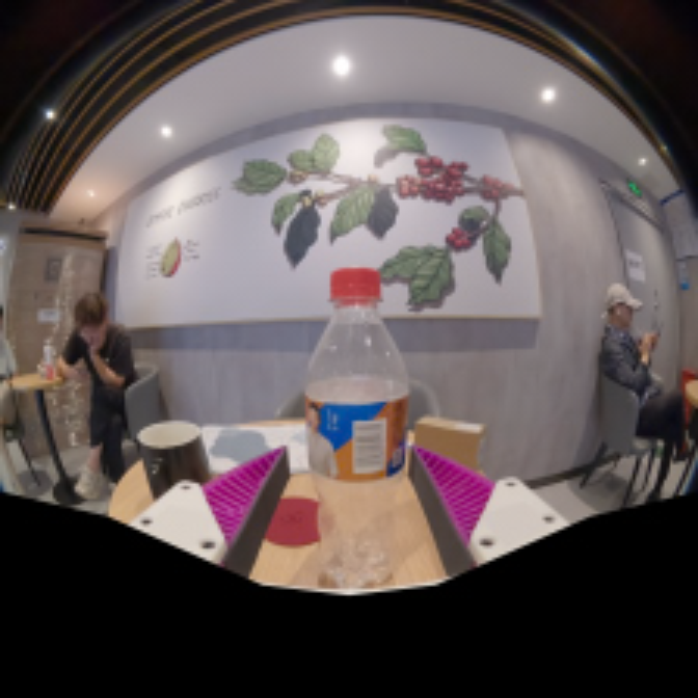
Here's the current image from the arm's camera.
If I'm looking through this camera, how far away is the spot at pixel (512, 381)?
123.4 cm
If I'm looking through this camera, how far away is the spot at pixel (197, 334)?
152.7 cm
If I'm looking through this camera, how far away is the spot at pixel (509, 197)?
109.4 cm
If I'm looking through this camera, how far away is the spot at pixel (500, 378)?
124.4 cm
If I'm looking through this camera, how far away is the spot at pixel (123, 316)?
162.4 cm
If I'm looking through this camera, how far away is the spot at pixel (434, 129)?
110.7 cm
